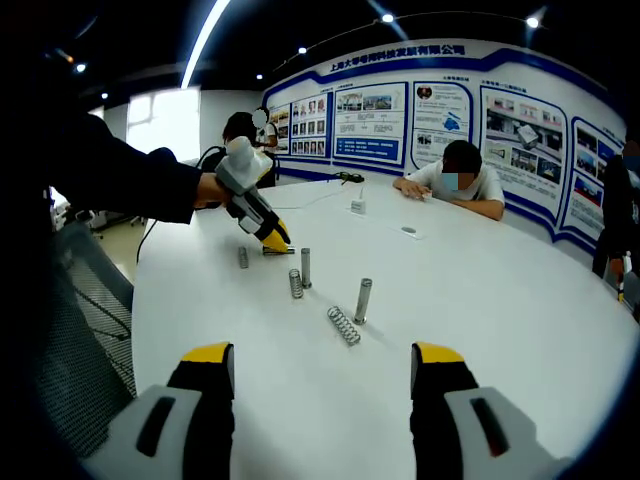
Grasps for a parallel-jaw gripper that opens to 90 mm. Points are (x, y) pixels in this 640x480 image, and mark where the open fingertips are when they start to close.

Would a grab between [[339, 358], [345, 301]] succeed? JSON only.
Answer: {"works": false, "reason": "slips"}

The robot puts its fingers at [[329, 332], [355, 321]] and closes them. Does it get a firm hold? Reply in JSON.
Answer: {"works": false, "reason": "blocked"}

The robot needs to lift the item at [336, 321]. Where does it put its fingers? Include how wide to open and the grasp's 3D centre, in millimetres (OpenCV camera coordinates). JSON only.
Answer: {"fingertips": [[323, 303], [366, 353]], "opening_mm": 88, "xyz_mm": [22, 89, 222]}

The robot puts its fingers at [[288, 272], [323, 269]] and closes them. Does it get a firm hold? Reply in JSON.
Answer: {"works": true}

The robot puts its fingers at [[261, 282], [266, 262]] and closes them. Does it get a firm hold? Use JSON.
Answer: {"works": false, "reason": "misses"}

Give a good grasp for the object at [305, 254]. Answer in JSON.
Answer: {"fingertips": [[296, 263], [314, 277]]}

